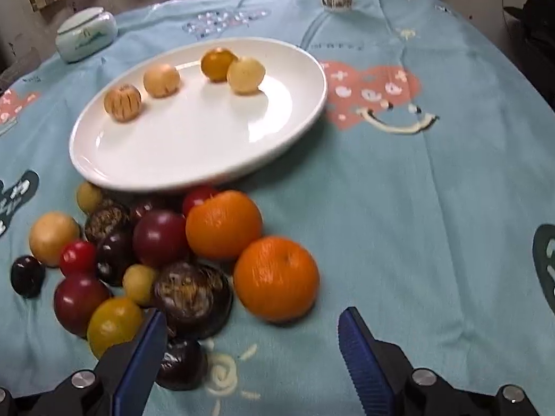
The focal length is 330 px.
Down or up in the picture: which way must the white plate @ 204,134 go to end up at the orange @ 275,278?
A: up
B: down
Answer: B
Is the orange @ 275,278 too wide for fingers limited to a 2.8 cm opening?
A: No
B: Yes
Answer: B
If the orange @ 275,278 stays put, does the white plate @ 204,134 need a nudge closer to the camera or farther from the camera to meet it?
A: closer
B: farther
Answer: A
